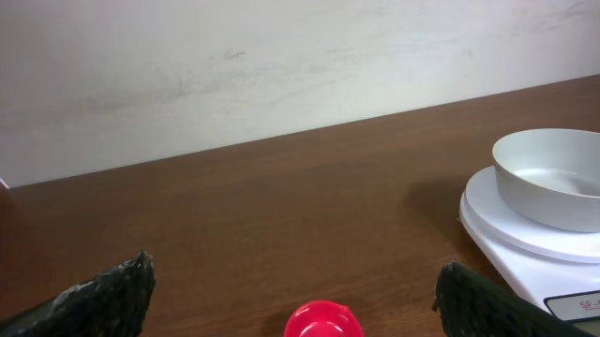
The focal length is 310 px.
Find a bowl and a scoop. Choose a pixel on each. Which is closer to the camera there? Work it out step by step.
Bowl: pixel (547, 158), depth ≈ 31.6 cm
Scoop: pixel (323, 318), depth ≈ 24.3 cm
Depths: 24.3 < 31.6
Closer to the camera: scoop
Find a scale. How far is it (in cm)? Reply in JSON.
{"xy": [545, 257], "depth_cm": 25.3}
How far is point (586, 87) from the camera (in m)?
0.597
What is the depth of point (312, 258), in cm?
32.6
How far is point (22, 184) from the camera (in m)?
0.612
